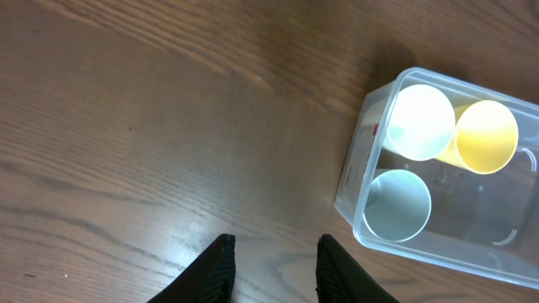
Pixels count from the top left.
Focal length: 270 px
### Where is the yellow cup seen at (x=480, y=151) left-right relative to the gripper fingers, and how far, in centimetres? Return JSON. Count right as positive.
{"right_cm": 22.7}

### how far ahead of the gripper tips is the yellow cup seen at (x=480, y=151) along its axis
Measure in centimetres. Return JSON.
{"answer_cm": 19.4}

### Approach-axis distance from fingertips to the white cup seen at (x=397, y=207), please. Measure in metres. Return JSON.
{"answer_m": 0.194}

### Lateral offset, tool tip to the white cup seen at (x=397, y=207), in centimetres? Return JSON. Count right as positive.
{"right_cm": 15.2}

